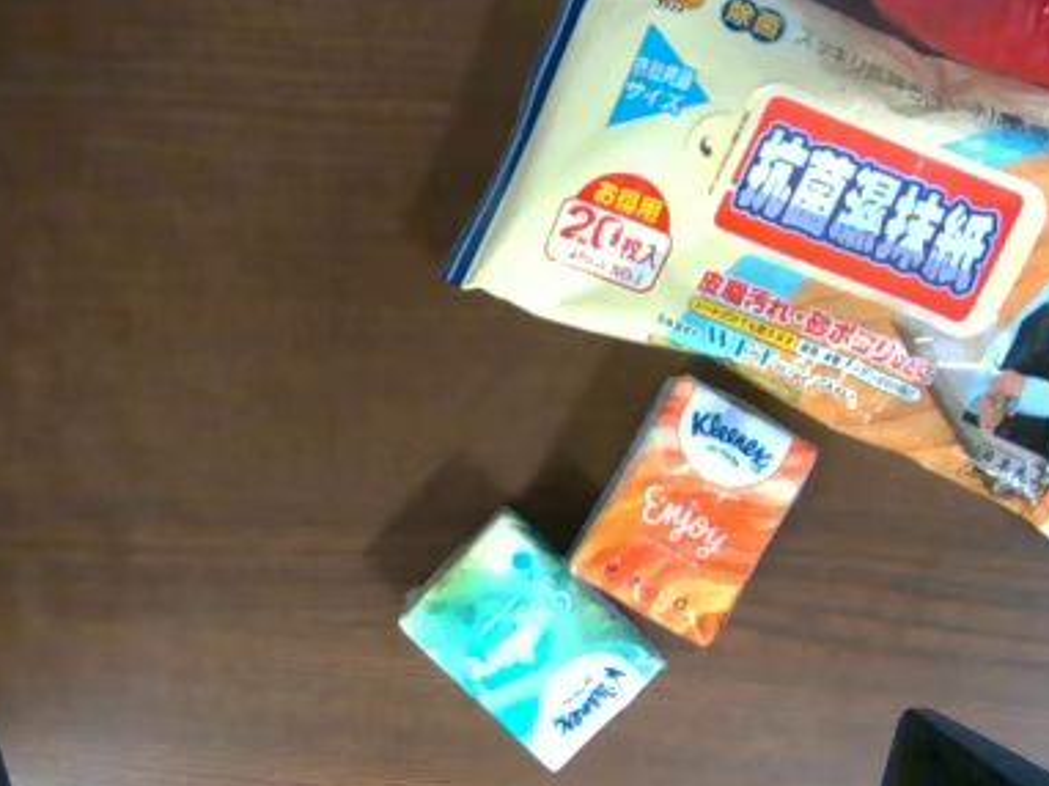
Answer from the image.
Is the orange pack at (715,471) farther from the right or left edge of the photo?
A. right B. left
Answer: B
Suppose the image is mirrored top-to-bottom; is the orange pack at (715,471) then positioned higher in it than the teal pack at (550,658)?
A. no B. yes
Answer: A
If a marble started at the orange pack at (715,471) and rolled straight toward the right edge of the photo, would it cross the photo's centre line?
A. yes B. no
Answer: B
